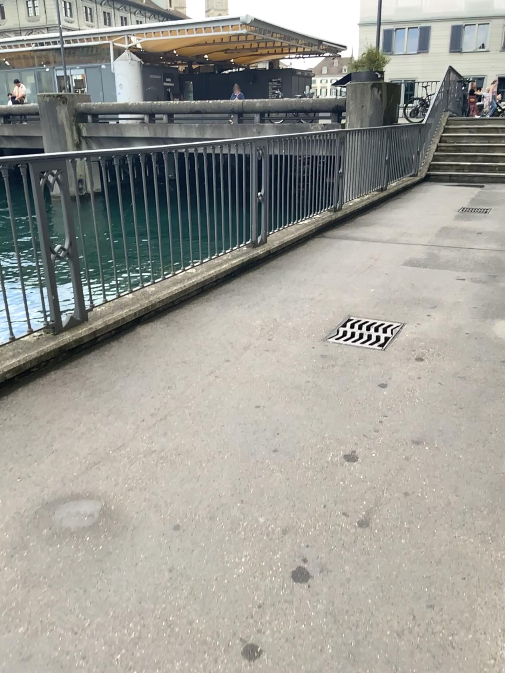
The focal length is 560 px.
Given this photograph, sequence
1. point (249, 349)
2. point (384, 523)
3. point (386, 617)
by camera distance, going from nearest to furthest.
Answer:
point (386, 617)
point (384, 523)
point (249, 349)

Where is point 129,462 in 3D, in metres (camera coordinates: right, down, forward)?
(-0.50, 0.55, 2.30)

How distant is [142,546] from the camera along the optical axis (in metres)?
1.84

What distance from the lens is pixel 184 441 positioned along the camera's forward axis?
2.45 metres

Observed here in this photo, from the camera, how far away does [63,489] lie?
2137mm

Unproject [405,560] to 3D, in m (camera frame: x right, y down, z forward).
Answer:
(0.49, 0.73, 1.78)

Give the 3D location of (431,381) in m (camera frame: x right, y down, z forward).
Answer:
(0.96, 0.28, 3.00)

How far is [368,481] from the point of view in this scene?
2166 millimetres

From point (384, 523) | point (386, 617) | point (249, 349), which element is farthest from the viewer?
point (249, 349)

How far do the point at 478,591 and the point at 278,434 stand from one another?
3.48ft

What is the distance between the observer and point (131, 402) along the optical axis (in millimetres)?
2803

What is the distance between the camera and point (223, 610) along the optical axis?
5.27ft

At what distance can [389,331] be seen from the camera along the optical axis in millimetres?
3729

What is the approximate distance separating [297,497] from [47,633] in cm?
93

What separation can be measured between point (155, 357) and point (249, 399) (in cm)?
78

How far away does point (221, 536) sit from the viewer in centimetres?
189

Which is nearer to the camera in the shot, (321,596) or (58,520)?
(321,596)

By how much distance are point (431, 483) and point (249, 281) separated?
9.81ft

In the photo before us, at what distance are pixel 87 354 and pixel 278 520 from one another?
6.12ft

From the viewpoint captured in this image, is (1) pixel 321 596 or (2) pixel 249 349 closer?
(1) pixel 321 596

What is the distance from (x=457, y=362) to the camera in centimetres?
321

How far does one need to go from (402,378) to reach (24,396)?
199cm
